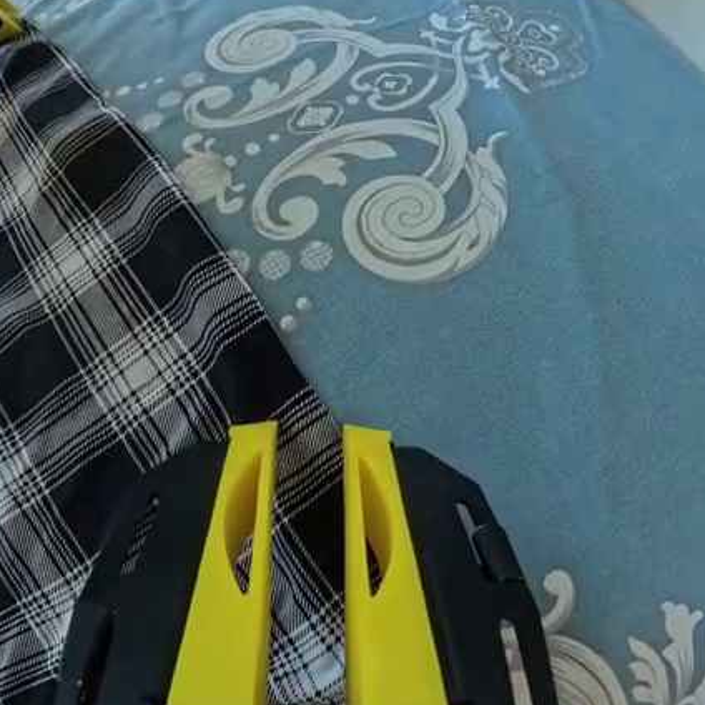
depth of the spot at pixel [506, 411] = 7.1 in.
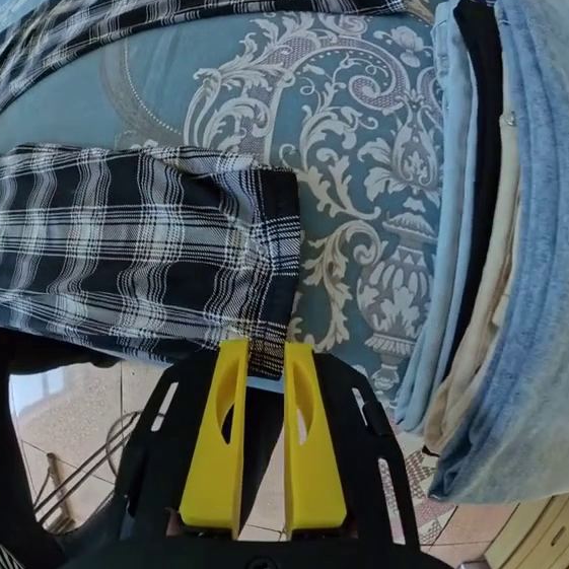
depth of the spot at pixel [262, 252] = 7.2 in.
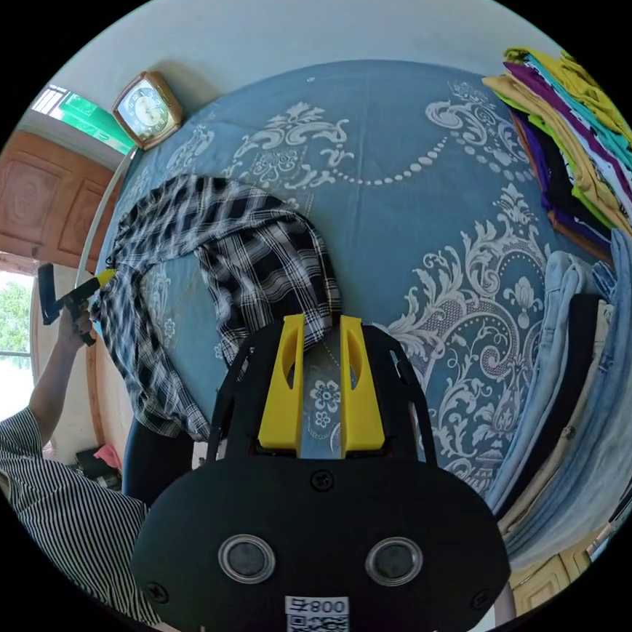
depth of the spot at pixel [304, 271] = 8.9 in.
